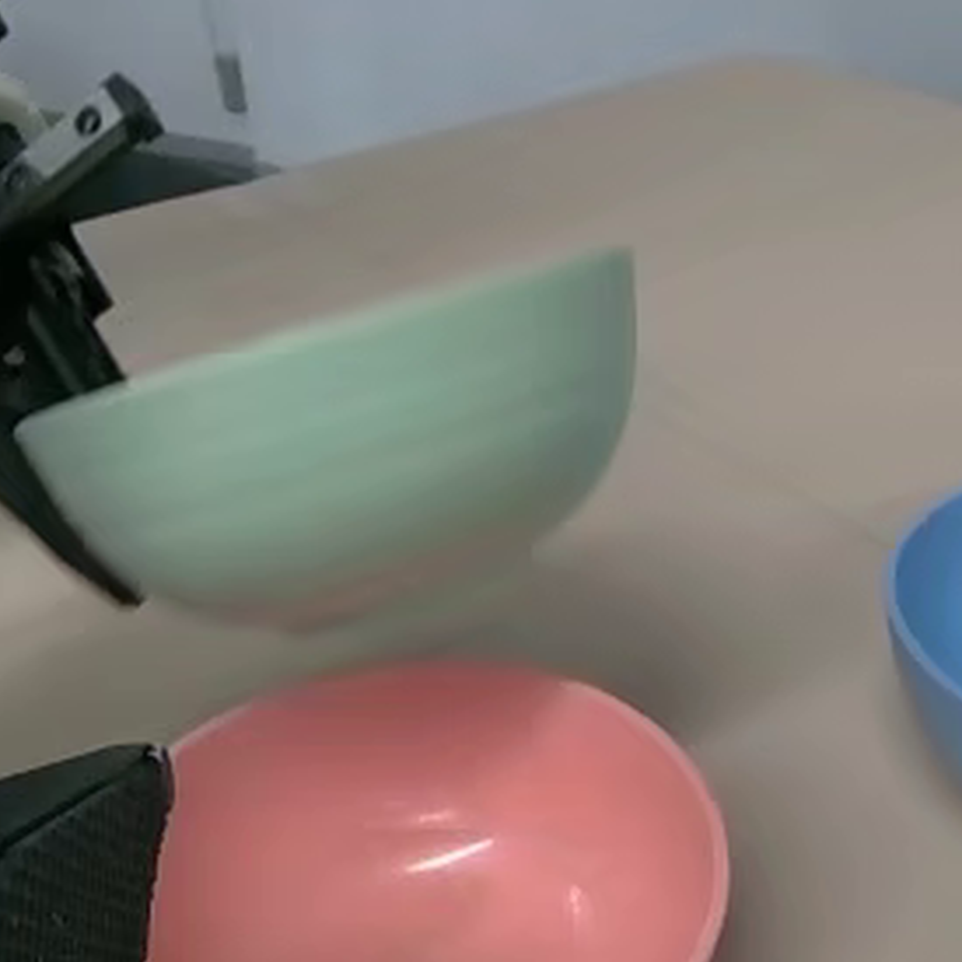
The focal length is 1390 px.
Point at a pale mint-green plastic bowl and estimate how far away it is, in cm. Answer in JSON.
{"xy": [341, 467], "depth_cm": 25.6}
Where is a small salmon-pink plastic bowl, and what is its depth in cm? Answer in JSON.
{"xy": [442, 904], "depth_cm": 31.4}
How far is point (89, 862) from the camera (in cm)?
8.3
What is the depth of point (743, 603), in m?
0.413
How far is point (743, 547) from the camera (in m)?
0.438
